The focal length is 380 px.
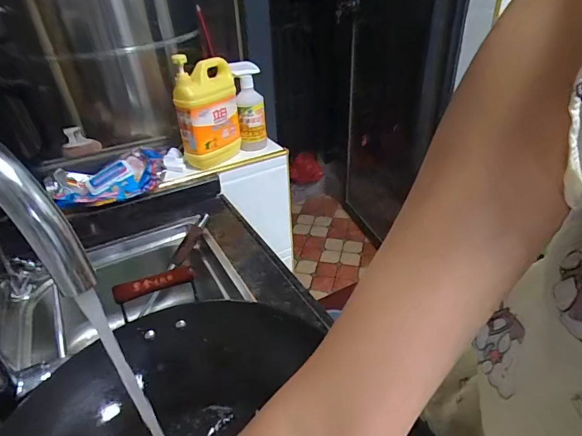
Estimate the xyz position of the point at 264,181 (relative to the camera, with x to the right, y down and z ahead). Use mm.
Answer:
(-71, -97, 1030)

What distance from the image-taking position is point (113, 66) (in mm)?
1111

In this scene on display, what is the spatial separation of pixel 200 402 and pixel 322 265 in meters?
1.555

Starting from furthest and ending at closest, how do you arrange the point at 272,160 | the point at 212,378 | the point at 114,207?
the point at 272,160, the point at 114,207, the point at 212,378

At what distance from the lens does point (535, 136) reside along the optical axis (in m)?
0.155

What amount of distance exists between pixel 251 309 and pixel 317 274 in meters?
1.502

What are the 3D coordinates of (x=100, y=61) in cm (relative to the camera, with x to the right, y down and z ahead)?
(-54.0, -44.5, 108.9)

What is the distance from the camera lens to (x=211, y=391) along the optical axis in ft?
1.677

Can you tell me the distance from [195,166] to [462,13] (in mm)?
1183

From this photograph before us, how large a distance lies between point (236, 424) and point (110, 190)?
0.576m

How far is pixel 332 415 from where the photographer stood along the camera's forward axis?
0.693 feet

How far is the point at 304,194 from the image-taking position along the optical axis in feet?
8.568

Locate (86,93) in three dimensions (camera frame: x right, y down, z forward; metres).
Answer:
(-0.621, -0.378, 1.168)

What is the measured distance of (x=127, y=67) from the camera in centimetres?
112.7

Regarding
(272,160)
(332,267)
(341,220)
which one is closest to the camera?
(272,160)

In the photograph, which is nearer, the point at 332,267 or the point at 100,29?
the point at 100,29

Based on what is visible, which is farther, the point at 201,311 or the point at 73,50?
the point at 73,50

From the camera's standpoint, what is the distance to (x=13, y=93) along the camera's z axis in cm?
85.7

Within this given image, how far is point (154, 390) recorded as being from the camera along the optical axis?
507 mm

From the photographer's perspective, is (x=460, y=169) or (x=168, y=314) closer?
(x=460, y=169)

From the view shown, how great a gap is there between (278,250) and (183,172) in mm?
374

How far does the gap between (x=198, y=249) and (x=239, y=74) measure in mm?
472

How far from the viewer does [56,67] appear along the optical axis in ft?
3.532
